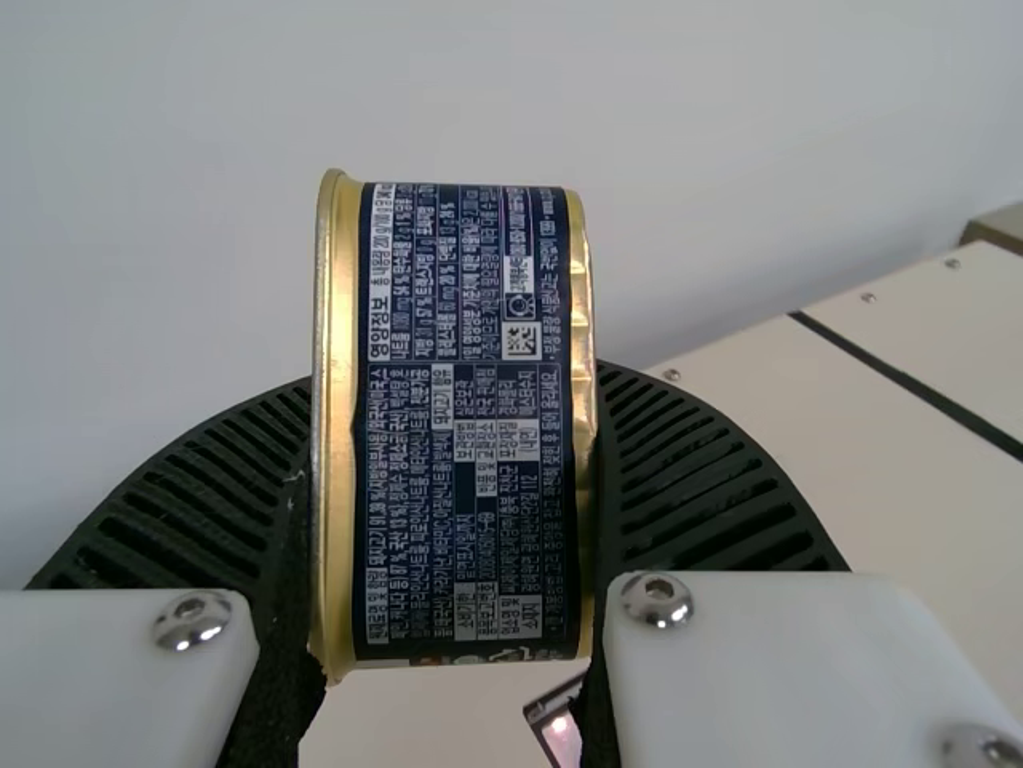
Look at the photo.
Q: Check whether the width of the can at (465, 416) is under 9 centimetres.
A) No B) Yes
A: B) Yes
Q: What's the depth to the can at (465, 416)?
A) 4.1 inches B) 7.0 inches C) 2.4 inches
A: A) 4.1 inches
